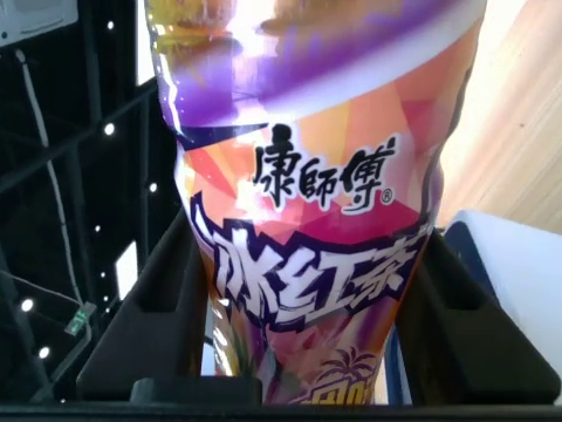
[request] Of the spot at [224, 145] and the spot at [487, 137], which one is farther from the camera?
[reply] The spot at [487, 137].
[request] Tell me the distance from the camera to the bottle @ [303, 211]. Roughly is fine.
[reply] 70 millimeters.
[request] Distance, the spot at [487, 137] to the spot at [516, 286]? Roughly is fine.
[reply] 287 millimeters.
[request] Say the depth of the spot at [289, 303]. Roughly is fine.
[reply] 82 millimeters.
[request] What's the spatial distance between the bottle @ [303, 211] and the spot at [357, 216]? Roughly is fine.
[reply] 10 millimeters.
